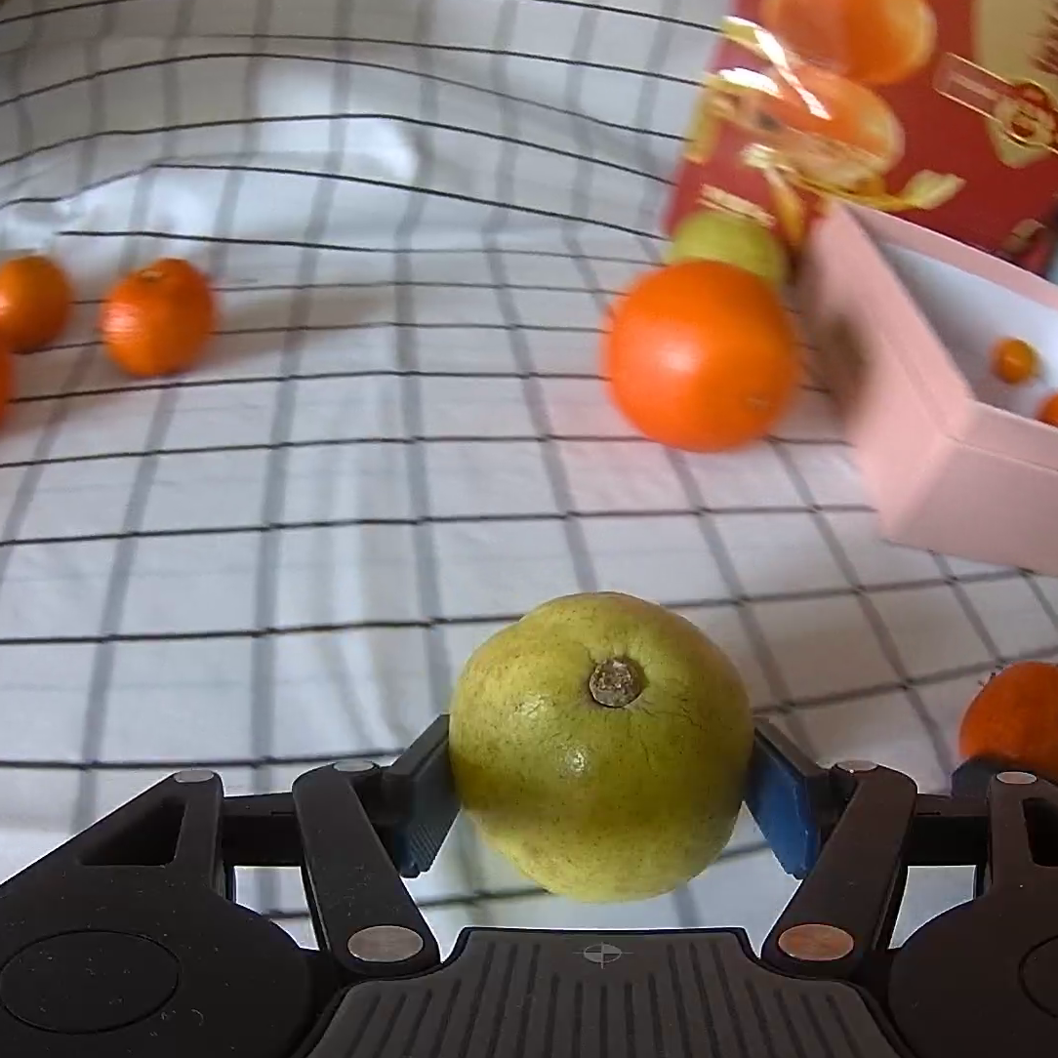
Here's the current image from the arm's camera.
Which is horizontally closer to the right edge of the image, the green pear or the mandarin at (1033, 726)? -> The mandarin
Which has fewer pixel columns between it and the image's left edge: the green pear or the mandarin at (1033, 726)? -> The green pear
